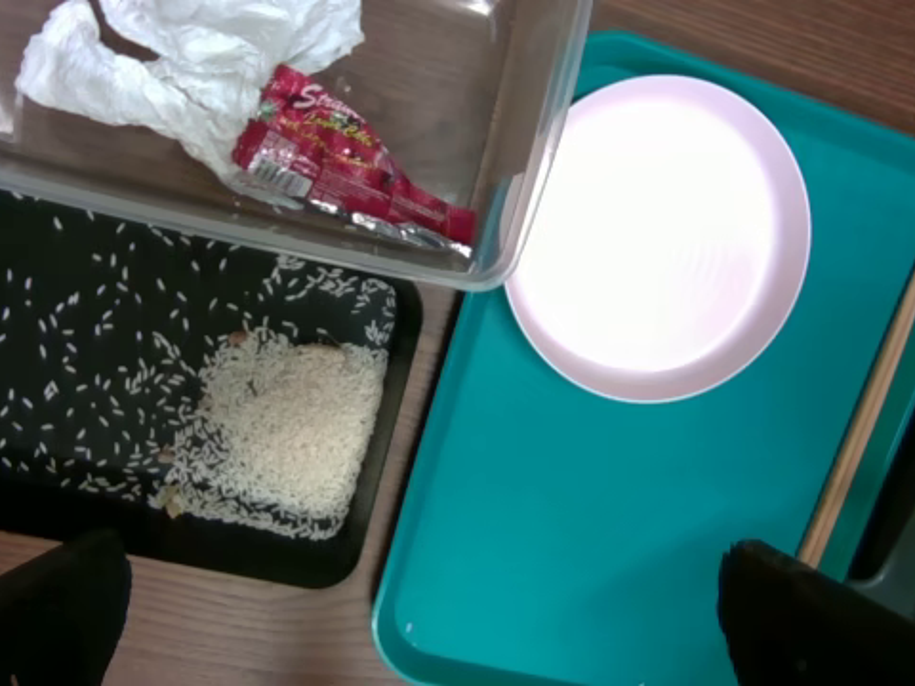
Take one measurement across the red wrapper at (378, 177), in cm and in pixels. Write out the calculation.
Actual size ≈ 12.4 cm
Opposite edges: (256, 117), (473, 225)
Size in pixels = √((473 − 256)² + (225 − 117)²) = 242 px
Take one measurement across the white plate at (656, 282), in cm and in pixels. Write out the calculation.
Actual size ≈ 18.5 cm
Opposite edges: (614, 397), (724, 90)
Size in pixels = √((724 − 614)² + (397 − 90)²) = 326 px
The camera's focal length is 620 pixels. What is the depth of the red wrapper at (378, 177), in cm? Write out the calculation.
Depth = focal length × actual size ÷ size in pixels = 620 × 12.4 ÷ 242 = 31.8 cm
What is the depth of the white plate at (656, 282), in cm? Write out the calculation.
Depth = focal length × actual size ÷ size in pixels = 620 × 18.5 ÷ 326 = 35.2 cm
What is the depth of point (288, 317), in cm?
35.8
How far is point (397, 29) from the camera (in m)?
0.339
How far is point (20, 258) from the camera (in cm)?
33.7
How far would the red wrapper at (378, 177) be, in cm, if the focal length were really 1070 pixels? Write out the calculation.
Depth = focal length × actual size ÷ size in pixels = 1070 × 12.4 ÷ 242 = 54.8 cm
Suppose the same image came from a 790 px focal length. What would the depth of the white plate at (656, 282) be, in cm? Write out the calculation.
Depth = focal length × actual size ÷ size in pixels = 790 × 18.5 ÷ 326 = 44.8 cm
